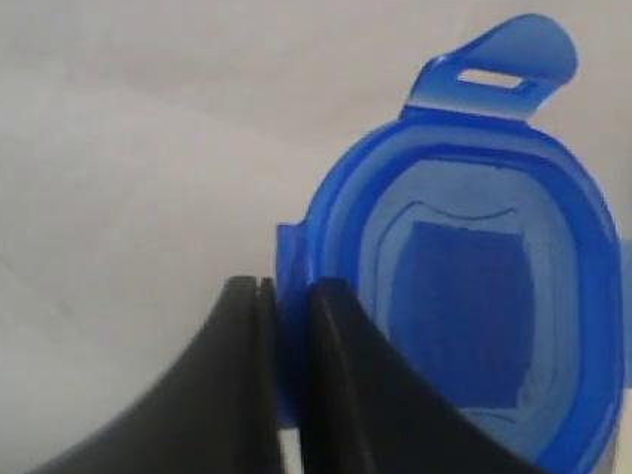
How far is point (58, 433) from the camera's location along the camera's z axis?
518 millimetres

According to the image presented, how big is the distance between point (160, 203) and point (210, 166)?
0.147 feet

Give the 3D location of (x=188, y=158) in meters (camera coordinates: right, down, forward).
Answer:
(-0.092, -0.057, 0.526)

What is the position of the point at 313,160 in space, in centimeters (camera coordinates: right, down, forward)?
(-0.2, -5.6, 53.0)

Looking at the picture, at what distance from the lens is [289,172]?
0.529m

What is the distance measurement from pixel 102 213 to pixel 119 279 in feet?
0.159

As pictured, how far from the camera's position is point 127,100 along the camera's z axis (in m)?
0.524

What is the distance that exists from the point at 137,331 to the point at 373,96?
23.9cm

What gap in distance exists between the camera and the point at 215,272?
526mm

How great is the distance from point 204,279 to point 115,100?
0.475ft

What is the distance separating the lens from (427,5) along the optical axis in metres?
0.535

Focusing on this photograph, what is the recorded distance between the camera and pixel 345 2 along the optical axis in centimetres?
53.2

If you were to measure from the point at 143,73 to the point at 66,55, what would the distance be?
57 mm

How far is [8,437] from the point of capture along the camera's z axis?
51.6cm

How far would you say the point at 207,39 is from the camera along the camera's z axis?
52.7 cm

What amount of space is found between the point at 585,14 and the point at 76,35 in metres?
0.375

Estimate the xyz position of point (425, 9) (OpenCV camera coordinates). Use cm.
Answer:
(8.2, -16.9, 53.5)

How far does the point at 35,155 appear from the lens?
52.0 centimetres
